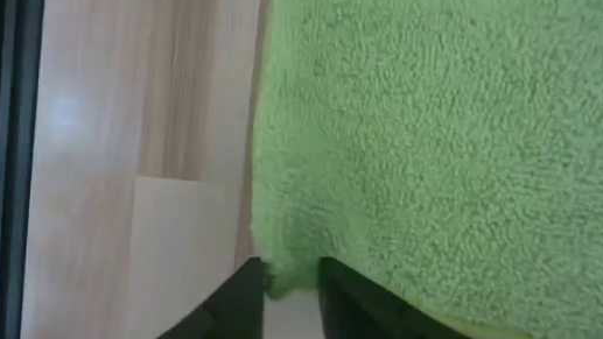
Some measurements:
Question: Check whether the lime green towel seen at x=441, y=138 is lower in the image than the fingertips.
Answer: no

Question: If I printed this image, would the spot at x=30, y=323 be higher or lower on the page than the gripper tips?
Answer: lower

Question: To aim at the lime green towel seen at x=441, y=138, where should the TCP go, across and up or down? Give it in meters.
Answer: right: 0.046, up: 0.035

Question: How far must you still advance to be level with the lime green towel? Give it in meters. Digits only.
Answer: 0.018

